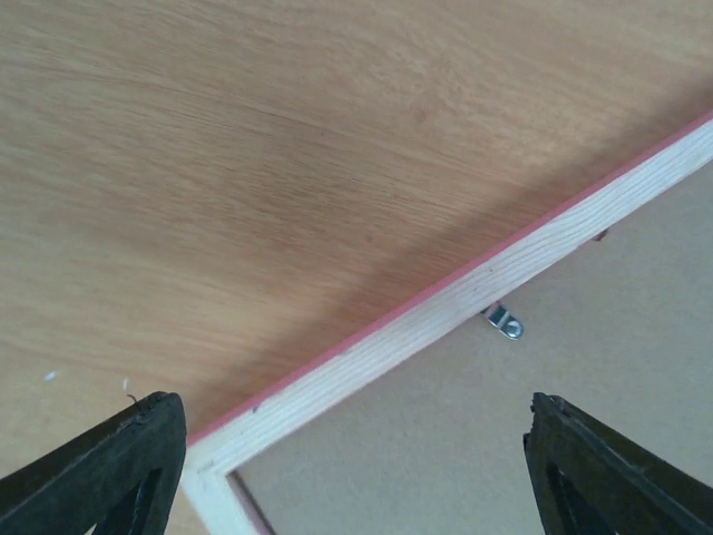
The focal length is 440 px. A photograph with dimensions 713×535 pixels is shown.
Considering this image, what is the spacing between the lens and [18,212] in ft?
0.524

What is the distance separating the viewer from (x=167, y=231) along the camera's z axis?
166 millimetres

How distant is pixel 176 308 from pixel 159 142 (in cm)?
6.4

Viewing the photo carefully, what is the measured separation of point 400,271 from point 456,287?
1.01 inches

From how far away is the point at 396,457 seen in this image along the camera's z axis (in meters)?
0.171

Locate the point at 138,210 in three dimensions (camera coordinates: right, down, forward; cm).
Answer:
(-8.1, -2.1, 16.5)

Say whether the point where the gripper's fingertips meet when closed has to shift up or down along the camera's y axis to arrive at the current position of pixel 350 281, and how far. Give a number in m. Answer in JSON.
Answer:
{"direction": "up", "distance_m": 0.027}

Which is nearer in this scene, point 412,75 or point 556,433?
point 556,433

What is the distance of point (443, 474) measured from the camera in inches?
6.81

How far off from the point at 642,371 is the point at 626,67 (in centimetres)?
13.2

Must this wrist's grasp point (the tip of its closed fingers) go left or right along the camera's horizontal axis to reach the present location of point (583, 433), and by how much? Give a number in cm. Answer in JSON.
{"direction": "right", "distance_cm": 3.8}

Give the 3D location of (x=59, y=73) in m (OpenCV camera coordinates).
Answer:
(-0.111, -0.072, 0.163)

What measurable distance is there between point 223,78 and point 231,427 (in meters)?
0.130

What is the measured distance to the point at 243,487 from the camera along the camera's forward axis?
0.159 meters

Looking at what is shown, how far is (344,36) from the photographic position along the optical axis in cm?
17.6

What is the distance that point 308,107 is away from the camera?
0.174 meters

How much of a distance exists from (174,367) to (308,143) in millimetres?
100

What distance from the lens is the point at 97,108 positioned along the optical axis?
164 millimetres

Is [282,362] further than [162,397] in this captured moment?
Yes

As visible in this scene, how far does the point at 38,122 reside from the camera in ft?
0.530

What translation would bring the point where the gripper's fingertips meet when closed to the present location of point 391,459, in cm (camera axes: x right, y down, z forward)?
(1.4, 4.3, 7.5)

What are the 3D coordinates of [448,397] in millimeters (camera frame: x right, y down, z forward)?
(38, 54, 175)

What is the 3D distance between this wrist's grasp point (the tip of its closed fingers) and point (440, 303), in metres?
0.072

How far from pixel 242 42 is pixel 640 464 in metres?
0.181

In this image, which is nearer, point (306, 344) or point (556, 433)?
point (556, 433)
